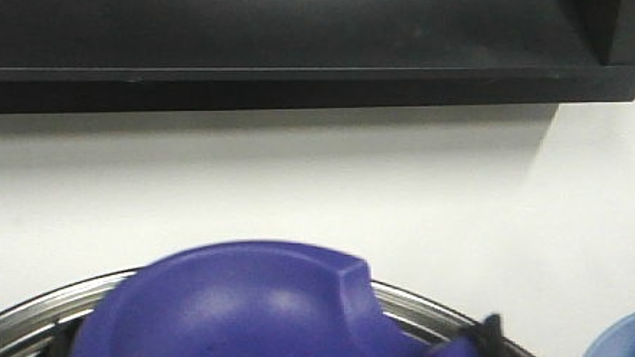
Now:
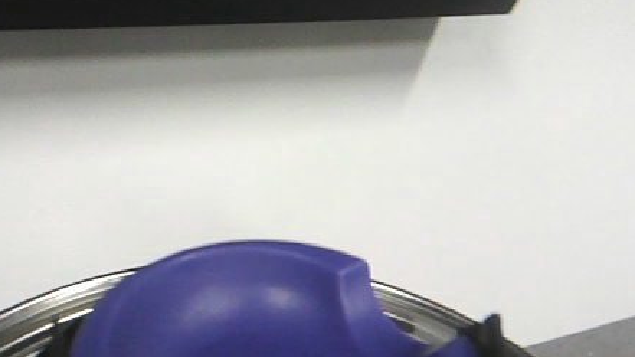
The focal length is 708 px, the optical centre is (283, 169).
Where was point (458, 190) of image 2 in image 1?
[574, 266]
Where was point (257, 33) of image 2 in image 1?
[389, 111]
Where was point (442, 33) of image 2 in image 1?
[564, 115]
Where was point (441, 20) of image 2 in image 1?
[564, 105]
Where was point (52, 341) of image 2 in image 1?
on the gripper
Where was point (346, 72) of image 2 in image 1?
[469, 149]
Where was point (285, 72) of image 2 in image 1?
[413, 147]
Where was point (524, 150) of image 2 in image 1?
out of view
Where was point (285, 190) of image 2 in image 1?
[406, 256]
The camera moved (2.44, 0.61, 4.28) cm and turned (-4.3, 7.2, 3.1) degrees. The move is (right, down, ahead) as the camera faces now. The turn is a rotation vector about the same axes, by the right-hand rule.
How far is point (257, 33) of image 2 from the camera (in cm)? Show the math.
In image 1: (389, 111)
Lens distortion: small
Without the rotation = (389, 111) rotated by (4.3, -7.2, -3.1) degrees = (295, 55)
Shift in x = 295 − 257 = 38 px
Pixels from centre = 295 − 283 = 12 px
Depth = (focal length × move right − pixels from centre × move ahead) ÷ shift = (708 × 2.44 − 12 × 4.28) ÷ 38 = (1727.52 − 51.36) ÷ 38 = 1676.16 ÷ 38 = 44.1 cm
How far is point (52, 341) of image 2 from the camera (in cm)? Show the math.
In image 1: it moves with the camera, so can't triangulate
Depth by eye ≈ 10.4 cm
